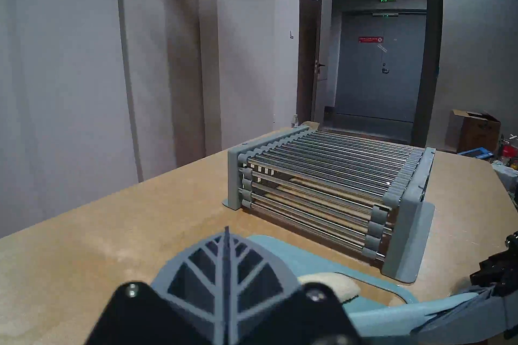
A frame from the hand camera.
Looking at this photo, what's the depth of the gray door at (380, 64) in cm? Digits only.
480.4
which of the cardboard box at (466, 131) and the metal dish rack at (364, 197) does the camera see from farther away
cardboard box
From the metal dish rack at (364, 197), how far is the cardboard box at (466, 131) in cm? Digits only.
330.3
